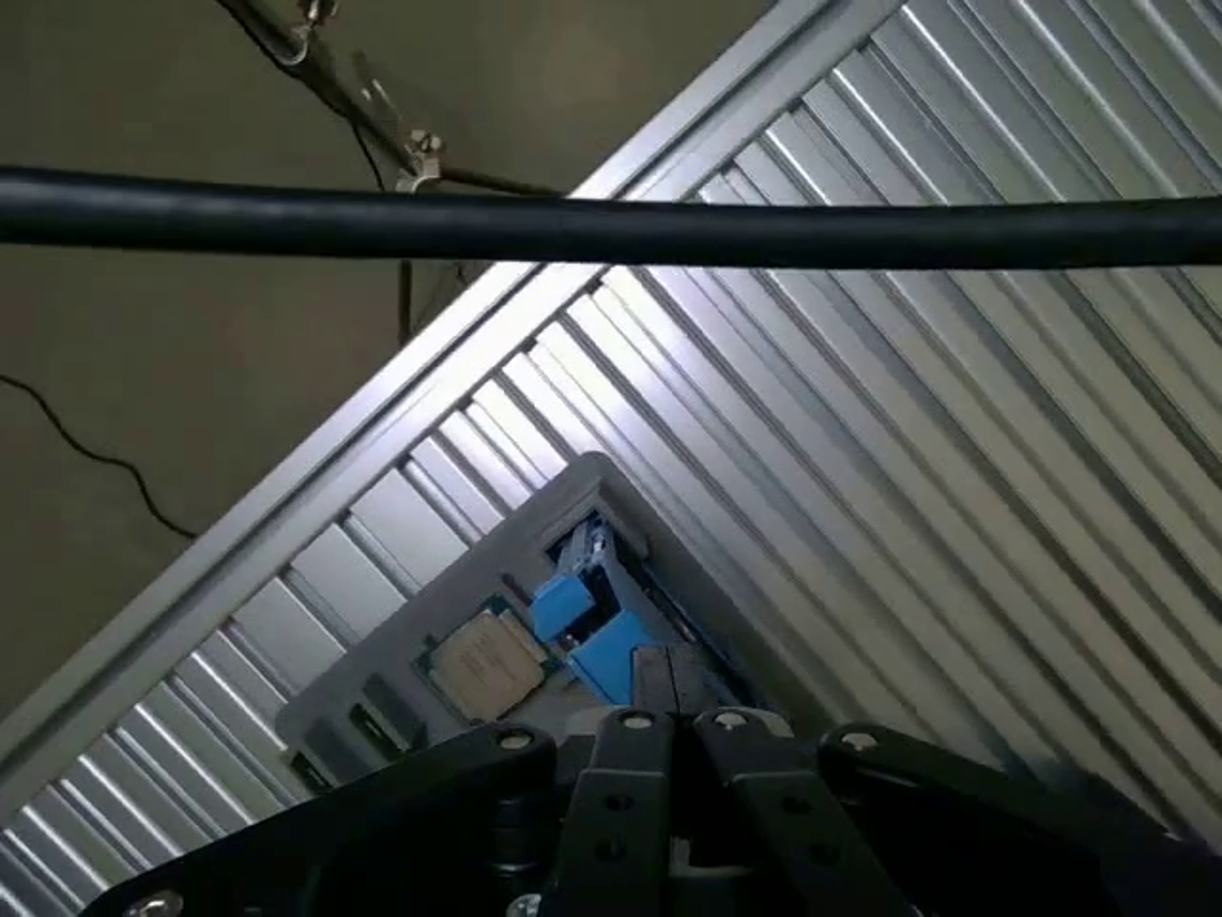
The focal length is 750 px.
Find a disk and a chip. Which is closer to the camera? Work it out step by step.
Disk: at (608, 654), depth ≈ 19.0 cm
Chip: at (487, 665), depth ≈ 33.6 cm
Compare the depths: 19.0 < 33.6
Answer: disk
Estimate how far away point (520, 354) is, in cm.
34.7
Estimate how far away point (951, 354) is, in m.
0.344
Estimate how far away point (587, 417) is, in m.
0.349
